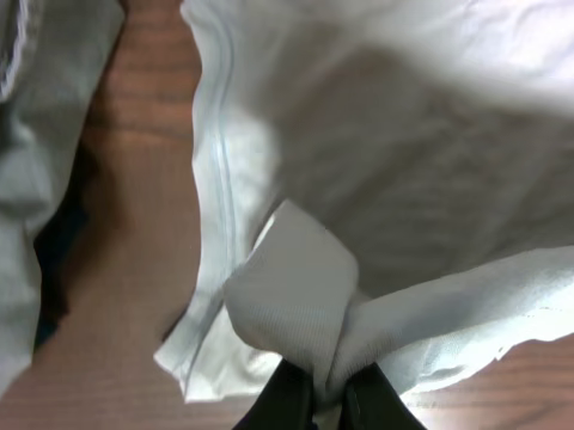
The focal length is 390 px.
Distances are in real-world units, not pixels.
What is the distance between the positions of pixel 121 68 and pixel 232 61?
58mm

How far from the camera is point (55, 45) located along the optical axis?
0.566ft

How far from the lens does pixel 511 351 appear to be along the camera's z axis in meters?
0.215

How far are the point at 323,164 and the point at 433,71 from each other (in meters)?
0.077

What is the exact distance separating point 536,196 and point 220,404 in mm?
216

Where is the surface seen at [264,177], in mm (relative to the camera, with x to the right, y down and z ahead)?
(-11, -20, 210)

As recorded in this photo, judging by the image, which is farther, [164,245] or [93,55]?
[164,245]

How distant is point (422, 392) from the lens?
22.0 centimetres

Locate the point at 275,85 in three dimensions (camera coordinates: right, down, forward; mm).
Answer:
(-5, -68, 205)

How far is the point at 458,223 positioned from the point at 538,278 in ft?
0.159

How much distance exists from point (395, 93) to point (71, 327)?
220 millimetres

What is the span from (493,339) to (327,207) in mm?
119

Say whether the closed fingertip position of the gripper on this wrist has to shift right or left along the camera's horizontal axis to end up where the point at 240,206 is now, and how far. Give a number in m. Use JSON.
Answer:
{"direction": "left", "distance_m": 0.033}

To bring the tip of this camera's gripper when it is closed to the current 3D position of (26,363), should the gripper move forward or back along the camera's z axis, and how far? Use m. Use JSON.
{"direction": "forward", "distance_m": 0.059}

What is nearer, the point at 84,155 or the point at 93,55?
the point at 93,55

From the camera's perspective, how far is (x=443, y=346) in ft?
0.647

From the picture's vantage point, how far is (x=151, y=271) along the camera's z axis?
0.731 ft

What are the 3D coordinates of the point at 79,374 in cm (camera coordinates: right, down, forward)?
(-11.7, 9.0, 23.2)

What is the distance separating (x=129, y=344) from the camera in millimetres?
228

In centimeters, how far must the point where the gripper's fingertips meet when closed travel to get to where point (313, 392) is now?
2.2

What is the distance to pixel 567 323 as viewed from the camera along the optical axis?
203 mm

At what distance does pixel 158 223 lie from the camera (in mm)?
220

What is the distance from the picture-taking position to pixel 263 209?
0.212m

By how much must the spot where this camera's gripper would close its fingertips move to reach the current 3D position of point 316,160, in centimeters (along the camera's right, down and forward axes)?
(0.7, -6.3, 11.3)
